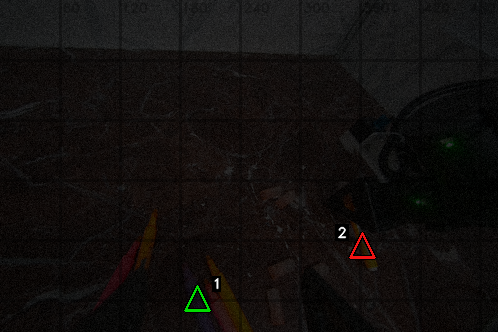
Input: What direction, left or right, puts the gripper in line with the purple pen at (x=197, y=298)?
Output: left
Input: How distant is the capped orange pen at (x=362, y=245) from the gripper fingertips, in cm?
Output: 31.0
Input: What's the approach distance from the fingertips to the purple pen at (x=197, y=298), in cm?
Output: 7.8
